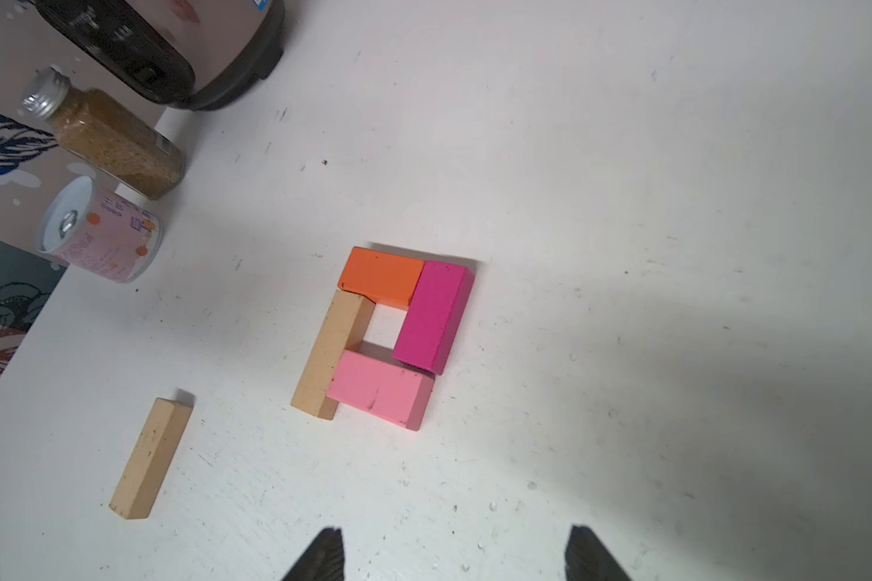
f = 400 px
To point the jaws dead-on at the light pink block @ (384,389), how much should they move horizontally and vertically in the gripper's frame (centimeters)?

Left 4.1cm / down 4.5cm.

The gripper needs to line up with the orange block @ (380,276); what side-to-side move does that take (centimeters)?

Left 4.9cm.

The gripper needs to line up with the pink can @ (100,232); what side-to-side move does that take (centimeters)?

Left 31.8cm.

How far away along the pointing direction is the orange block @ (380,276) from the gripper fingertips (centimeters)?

~17.6cm.

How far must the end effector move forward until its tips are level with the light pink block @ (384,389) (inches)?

~4.8in.

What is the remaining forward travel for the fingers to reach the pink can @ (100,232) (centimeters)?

~28.5cm.

